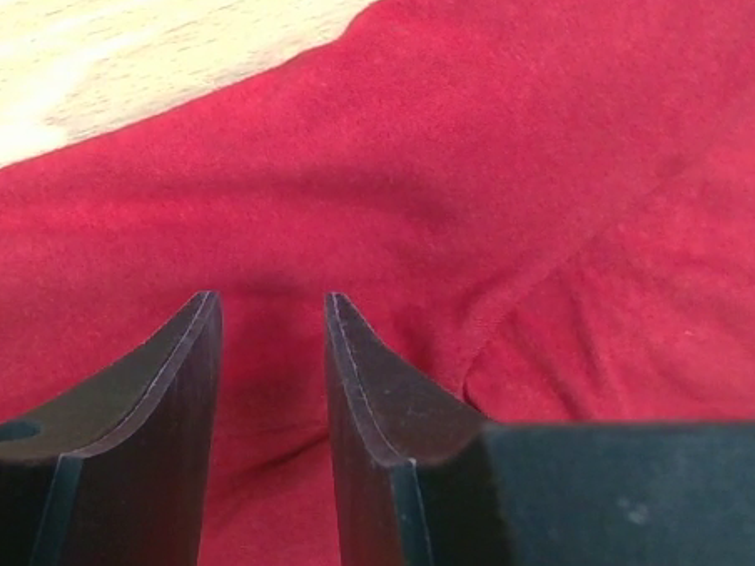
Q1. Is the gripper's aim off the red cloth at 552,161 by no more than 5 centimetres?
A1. no

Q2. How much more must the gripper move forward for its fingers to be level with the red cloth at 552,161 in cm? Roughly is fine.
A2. ~4 centimetres

